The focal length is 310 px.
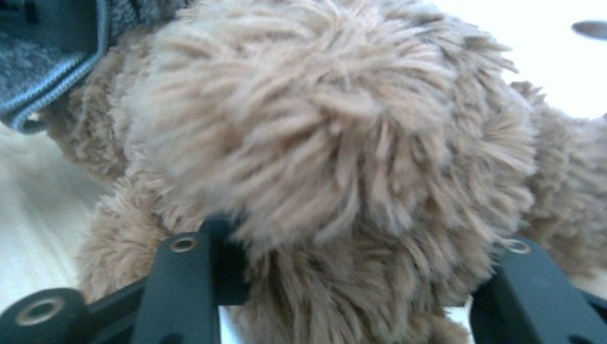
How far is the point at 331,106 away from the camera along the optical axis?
2.45 inches

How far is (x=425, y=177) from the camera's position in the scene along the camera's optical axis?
0.207 ft

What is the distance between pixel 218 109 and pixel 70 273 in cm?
15.9

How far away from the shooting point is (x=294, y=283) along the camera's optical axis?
7.3 centimetres

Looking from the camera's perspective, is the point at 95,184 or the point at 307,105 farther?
the point at 95,184

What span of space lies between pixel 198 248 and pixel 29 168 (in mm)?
236

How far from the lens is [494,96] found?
7.2cm

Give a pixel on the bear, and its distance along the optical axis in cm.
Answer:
(322, 144), 6.2 cm

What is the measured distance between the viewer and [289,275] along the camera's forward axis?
73mm

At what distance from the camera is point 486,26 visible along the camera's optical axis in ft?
1.009

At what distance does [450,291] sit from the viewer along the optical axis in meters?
0.066

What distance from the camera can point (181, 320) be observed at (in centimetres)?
5.3

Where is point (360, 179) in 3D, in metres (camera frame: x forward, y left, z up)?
(0.063, -0.011, -0.002)

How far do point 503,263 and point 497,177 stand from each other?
0.018 meters

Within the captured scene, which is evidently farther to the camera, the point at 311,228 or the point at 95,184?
the point at 95,184

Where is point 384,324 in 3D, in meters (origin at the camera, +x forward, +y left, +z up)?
(0.069, -0.018, -0.034)

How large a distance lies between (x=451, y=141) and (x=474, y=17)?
33.5 centimetres
